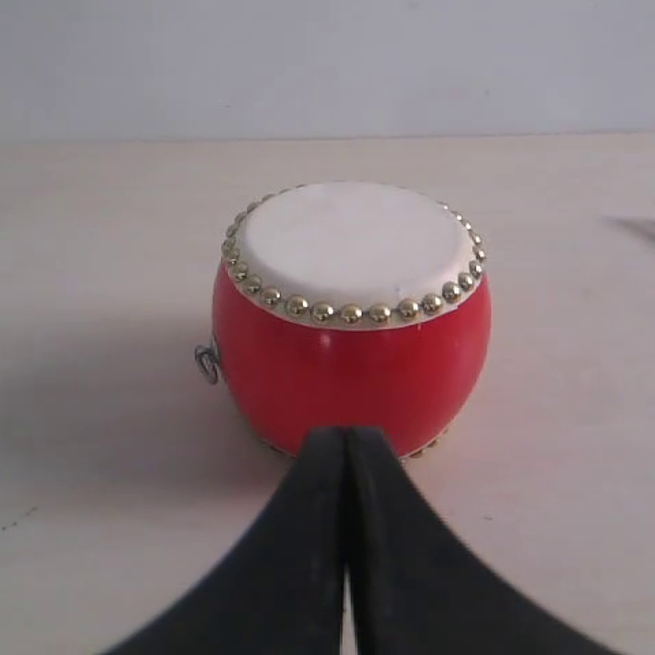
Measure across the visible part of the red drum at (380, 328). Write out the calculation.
Actual span ≈ 13.1 cm
Endpoints: (214, 290), (484, 353)
Span in the image = √((484 - 214)² + (353 - 290)²) = 277 px
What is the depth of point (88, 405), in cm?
36.9
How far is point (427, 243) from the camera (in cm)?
30.7
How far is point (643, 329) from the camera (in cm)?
43.4
